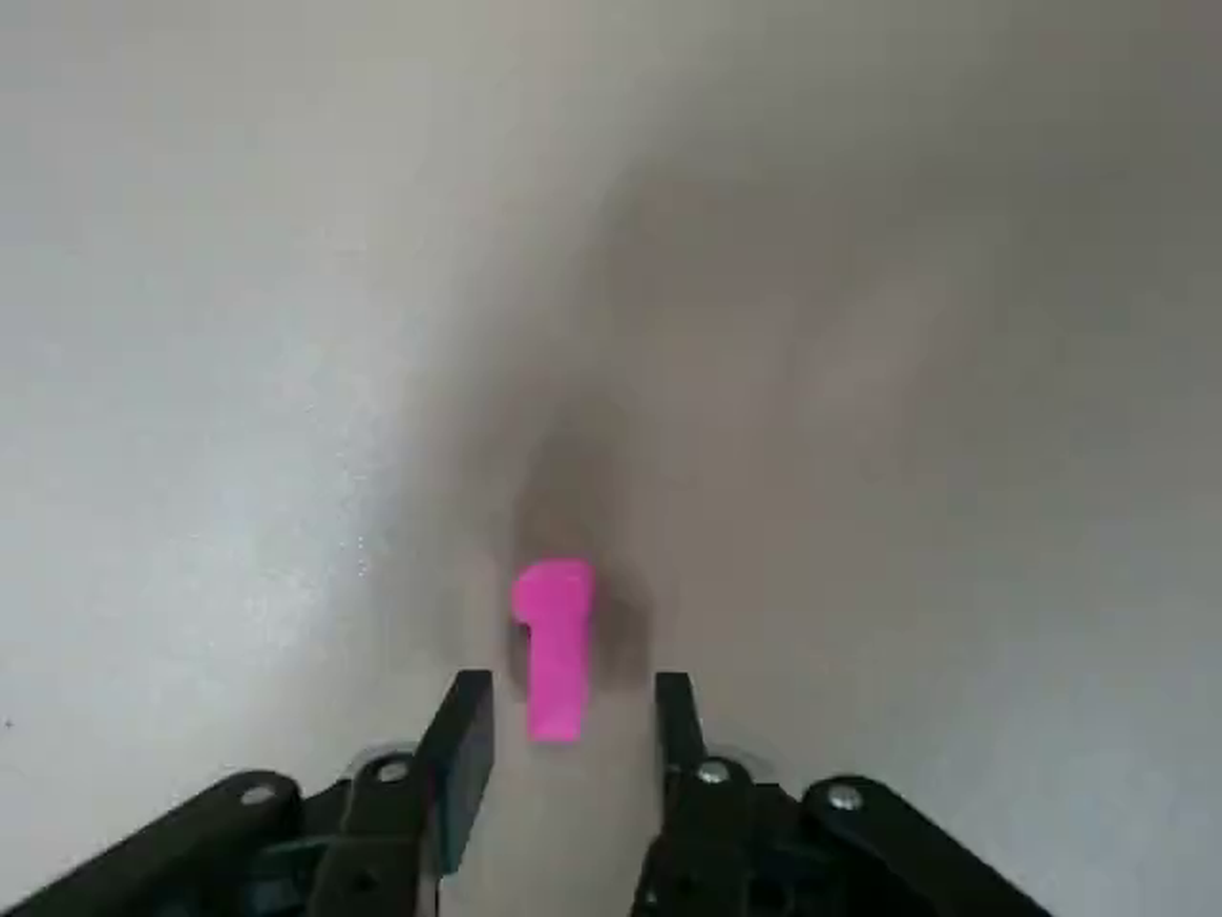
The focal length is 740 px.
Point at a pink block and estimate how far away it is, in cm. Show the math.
Pixel: (554, 591)
Endpoints: (552, 560), (552, 740)
Span in the image = 740 - 560 = 180 px
Physical span: about 3.7 cm
Depth = focal length * physical span / span in the image = 740 * 3.7 / 180 = 15.2 cm
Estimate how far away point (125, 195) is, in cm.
15.5
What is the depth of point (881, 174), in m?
0.145
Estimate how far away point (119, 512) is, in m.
0.169
